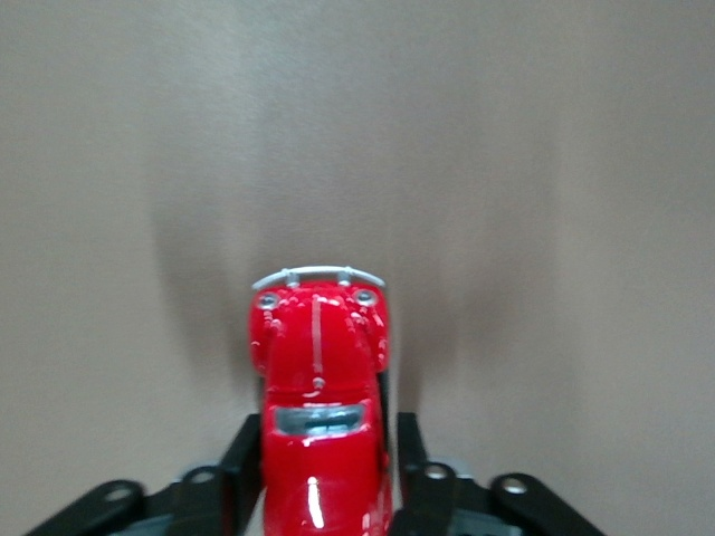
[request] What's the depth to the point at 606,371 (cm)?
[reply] approximately 15.9 cm
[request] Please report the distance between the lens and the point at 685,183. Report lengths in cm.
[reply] approximately 15.1 cm
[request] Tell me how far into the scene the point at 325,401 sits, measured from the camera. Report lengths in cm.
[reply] approximately 13.0 cm
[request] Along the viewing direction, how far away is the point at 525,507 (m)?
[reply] approximately 0.098 m
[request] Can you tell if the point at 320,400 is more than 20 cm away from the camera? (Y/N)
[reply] N
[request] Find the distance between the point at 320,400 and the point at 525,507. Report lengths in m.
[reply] approximately 0.061 m
